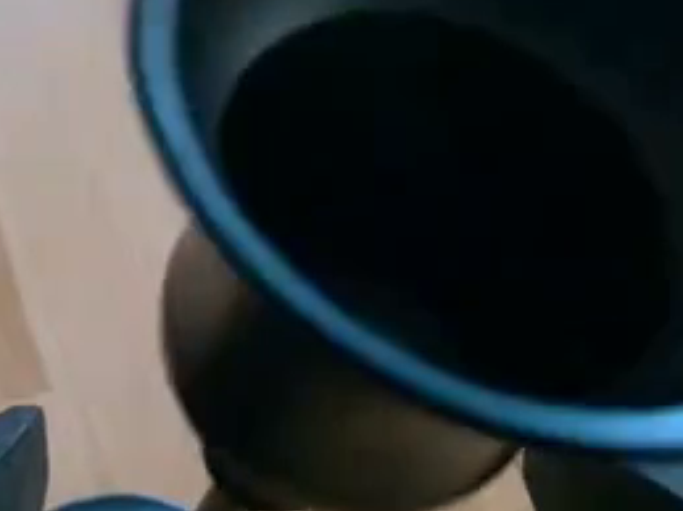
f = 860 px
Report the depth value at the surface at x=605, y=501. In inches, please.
~3.6 inches.
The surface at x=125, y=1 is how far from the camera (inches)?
~10.8 inches.
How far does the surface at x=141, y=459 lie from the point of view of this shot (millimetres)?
~191 millimetres.
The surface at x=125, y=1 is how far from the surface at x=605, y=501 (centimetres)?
~23.3 centimetres.
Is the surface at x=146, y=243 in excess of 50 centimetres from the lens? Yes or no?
No.
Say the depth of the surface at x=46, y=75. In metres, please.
~0.245 metres.
